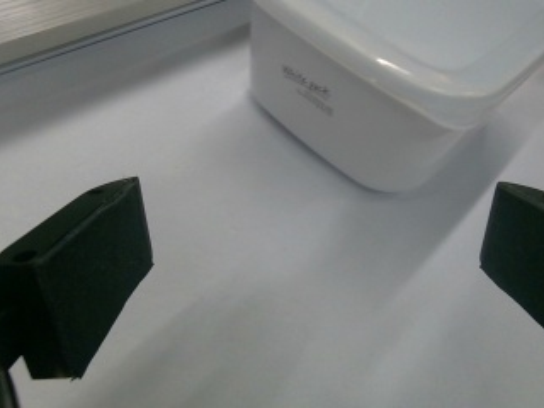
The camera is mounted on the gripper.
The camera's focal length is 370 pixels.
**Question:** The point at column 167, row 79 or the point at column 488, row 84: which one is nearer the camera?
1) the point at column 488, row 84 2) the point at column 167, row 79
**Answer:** 1)

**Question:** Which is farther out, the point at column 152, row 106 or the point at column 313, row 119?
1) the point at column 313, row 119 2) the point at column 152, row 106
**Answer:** 2)

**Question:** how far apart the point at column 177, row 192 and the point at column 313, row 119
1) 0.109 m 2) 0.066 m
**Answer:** 2)

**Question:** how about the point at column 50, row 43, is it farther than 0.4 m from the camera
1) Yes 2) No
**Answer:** 2)

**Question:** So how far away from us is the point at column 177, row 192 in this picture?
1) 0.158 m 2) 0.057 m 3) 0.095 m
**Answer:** 1)

